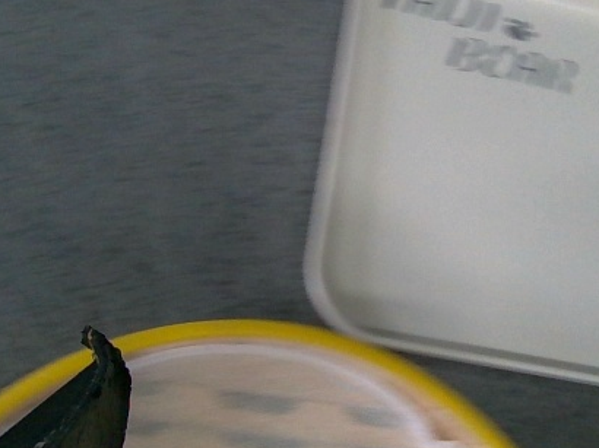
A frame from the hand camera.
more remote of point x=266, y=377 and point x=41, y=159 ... point x=41, y=159
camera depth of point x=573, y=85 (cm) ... 37.9
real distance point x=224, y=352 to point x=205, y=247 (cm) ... 8.1
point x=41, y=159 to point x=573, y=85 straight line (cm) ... 32.4
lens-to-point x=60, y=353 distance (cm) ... 23.8
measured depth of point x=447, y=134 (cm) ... 33.2
